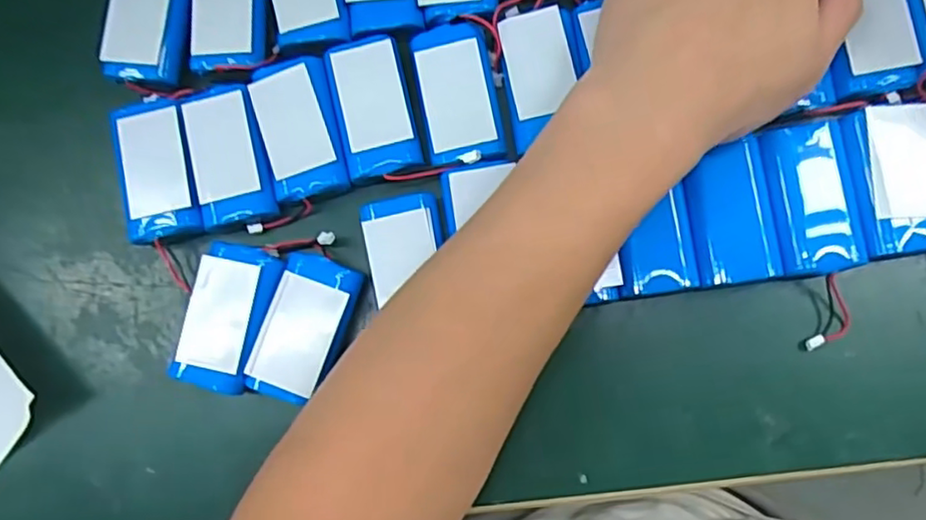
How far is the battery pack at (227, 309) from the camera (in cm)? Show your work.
Edges: (246, 245), (200, 387)
Real size ≈ 7.1 cm
Apparent size = √((246 − 200)² + (387 − 245)²) = 149 px
Focal length ≈ 650 px
Depth = focal length × real size ÷ apparent size = 650 × 7.1 ÷ 149 = 31.0 cm
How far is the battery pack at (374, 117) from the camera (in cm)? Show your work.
Edges: (354, 41), (388, 173)
Real size ≈ 6.6 cm
Apparent size = √((388 − 354)² + (173 − 41)²) = 136 px
Depth = focal length × real size ÷ apparent size = 650 × 6.6 ÷ 136 = 31.5 cm
